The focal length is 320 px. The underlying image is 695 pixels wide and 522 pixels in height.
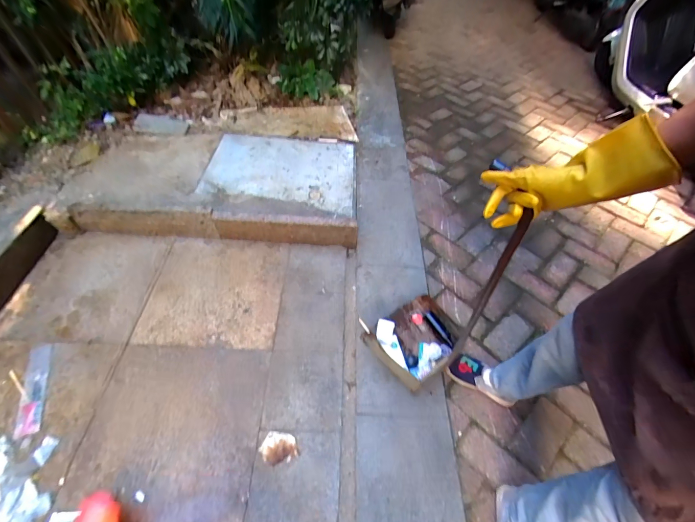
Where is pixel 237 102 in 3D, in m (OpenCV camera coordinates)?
(-0.741, -1.070, 2.168)

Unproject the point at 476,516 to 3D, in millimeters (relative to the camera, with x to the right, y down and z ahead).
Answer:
(358, 711, 892)

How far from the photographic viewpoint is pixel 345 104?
7.367 feet

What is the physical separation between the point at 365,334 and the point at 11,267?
1402mm

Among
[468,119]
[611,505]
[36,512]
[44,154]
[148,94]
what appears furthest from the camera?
[468,119]

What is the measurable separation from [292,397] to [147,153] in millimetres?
1469

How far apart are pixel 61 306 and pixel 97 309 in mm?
146

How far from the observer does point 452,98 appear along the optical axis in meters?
2.473

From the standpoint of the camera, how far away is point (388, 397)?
3.460 ft

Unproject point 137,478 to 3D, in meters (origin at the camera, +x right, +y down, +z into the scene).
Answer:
(-0.581, 0.601, 0.887)

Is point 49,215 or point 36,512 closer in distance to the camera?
point 36,512

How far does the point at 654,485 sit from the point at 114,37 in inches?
116.41

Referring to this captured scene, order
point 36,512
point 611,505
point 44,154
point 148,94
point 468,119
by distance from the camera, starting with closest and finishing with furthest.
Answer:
point 611,505 → point 36,512 → point 44,154 → point 148,94 → point 468,119

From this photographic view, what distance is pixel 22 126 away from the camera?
65.91 inches

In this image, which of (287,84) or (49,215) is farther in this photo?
(287,84)

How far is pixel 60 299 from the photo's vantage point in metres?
1.217

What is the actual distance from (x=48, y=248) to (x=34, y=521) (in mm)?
1017

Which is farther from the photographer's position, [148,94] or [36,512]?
[148,94]

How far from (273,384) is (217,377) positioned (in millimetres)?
196

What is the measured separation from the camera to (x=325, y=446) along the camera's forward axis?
0.956m

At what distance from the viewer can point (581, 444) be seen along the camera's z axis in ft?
3.269

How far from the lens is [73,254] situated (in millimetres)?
1343

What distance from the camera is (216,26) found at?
1.845 meters
